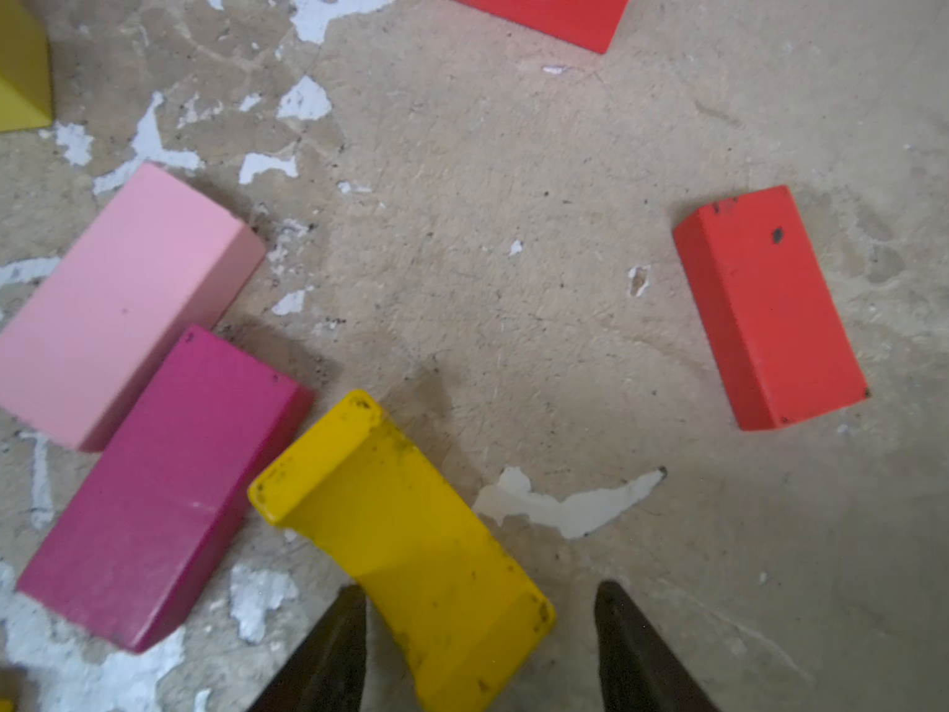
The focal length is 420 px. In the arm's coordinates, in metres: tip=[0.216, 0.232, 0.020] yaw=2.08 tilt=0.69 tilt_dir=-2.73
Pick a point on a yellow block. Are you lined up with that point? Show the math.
Yellow block: pixel (354, 489)
Where the gripper would land if lowered straight down: (475, 608)
Gap right in the picture ≈ -0.026 m
Gap up in the picture ≈ 0.025 m
Picture right, in the arm's axes = (cos(yaw), sin(yaw)) = (cos(2.08), sin(2.08)) = (-0.487, 0.873)
Picture up, in the arm's axes = (-sin(yaw), cos(yaw)) = (-0.873, -0.487)
Move = gap right × picture right + gap up × picture up = -0.026 × (-0.487, 0.873) + 0.025 × (-0.873, -0.487) = (-0.009, -0.035) m
New position = tip + move = (0.216, 0.232) + (-0.009, -0.035) = (0.207, 0.197) m
Distance to move = √((-0.009)² + (-0.035)²) = 0.036 m
Lined up (within 0.02 m)? 0.036 ≥ 0.02, so no
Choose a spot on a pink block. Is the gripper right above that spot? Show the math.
Pink block: pixel (156, 267)
Where the gripper would land if lowered straight down: (475, 608)
Gap right in the picture ≈ -0.076 m
Gap up in the picture ≈ 0.072 m
Picture right, in the arm's axes = (cos(yaw), sin(yaw)) = (cos(2.08), sin(2.08)) = (-0.487, 0.873)
Picture up, in the arm's axes = (-sin(yaw), cos(yaw)) = (-0.873, -0.487)
Move = gap right × picture right + gap up × picture up = -0.076 × (-0.487, 0.873) + 0.072 × (-0.873, -0.487) = (-0.026, -0.101) m
New position = tip + move = (0.216, 0.232) + (-0.026, -0.101) = (0.190, 0.131) m
Distance to move = √((-0.026)² + (-0.101)²) = 0.104 m
Lined up (within 0.02 m)? 0.104 ≥ 0.02, so no
